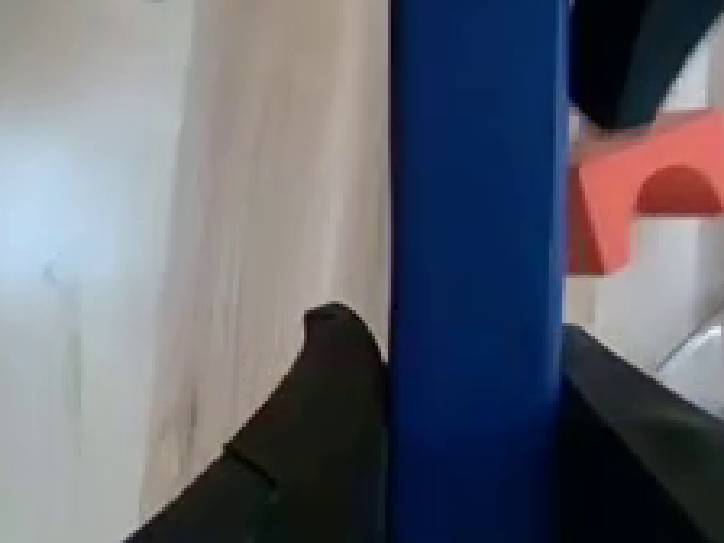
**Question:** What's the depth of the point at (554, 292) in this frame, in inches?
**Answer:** 3.5 inches.

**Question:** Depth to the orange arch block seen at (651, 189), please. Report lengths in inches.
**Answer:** 11.4 inches.

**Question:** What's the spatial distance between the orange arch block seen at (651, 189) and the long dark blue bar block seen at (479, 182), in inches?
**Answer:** 8.5 inches.

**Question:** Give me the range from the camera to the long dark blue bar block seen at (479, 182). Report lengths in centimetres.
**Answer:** 8.6 centimetres.

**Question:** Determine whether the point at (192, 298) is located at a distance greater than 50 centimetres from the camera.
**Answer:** No.

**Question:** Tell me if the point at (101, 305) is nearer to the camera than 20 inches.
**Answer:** Yes.

